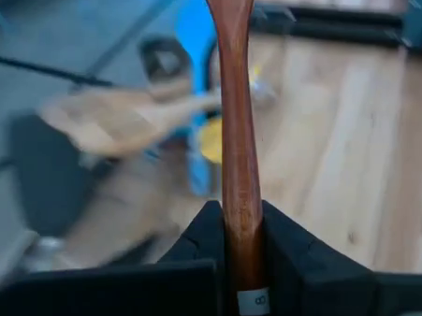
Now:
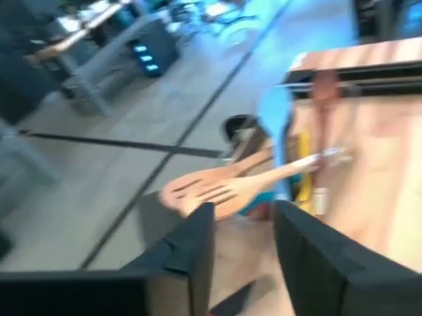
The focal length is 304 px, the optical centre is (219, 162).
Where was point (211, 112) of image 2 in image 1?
[132, 43]
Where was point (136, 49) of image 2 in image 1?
out of view
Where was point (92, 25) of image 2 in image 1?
out of view
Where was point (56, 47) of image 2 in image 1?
out of view
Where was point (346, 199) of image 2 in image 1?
[272, 147]
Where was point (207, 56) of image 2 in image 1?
out of view
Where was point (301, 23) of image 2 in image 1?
out of view
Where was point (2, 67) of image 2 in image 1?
out of view
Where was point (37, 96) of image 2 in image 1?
out of view
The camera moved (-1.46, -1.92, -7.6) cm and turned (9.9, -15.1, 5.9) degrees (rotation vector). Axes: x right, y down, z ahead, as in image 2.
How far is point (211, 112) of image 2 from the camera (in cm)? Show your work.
In image 1: (132, 43)
Lens distortion: small
Without the rotation = (132, 43) rotated by (-9.9, 15.1, -5.9) degrees = (208, 109)
Disparity in x = 208 − 211 = -3 px, too small to triangulate
Depth ≈ 250.2 cm
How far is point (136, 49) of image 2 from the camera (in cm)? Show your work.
In image 1: out of view, so can't triangulate
Depth ≈ 338.0 cm
